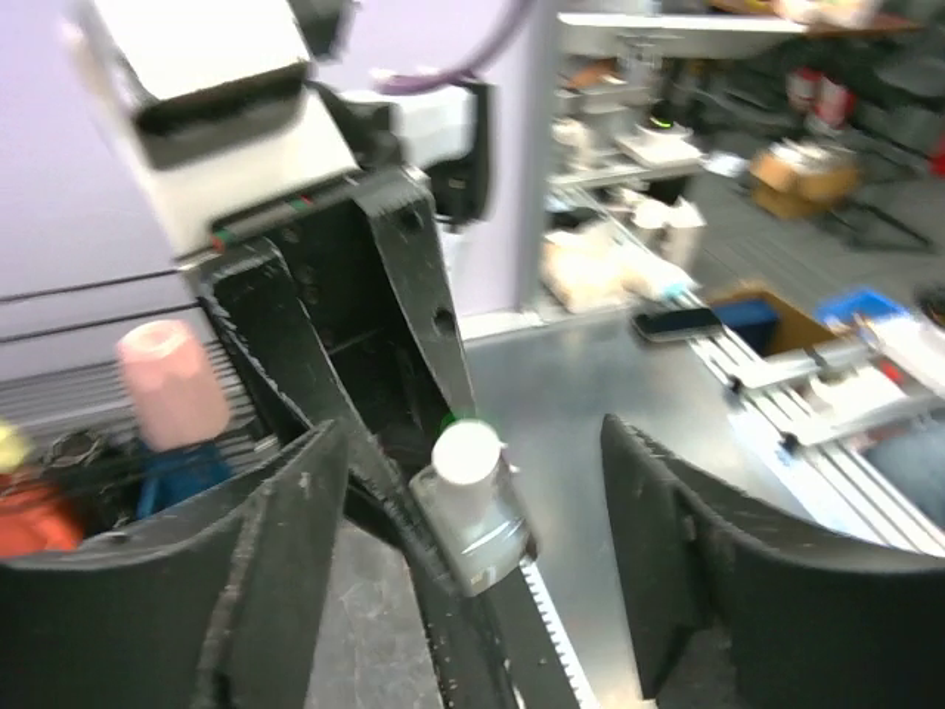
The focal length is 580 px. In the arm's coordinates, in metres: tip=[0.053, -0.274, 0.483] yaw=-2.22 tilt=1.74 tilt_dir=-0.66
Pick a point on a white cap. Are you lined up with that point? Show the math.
White cap: pixel (467, 449)
Where the gripper would land if it went straight down: (474, 428)
Offset right in the picture: about -0.002 m
Offset up in the picture: about -0.008 m
Picture right, in the arm's axes = (cos(yaw), sin(yaw)) = (cos(-2.22), sin(-2.22)) = (-0.605, -0.797)
Picture up, in the arm's axes = (-sin(yaw), cos(yaw)) = (0.797, -0.605)
Move = offset right * picture right + offset up * picture up = -0.002 * (-0.605, -0.797) + (-0.008) * (0.797, -0.605) = (-0.005, 0.006) m
New position = tip + move = (0.053, -0.274) + (-0.005, 0.006) = (0.048, -0.268) m
Length of the move = sqrt((-0.005)^2 + 0.006^2) = 0.008 m
Lined up (within 0.02 m)? 0.008 < 0.02, so yes
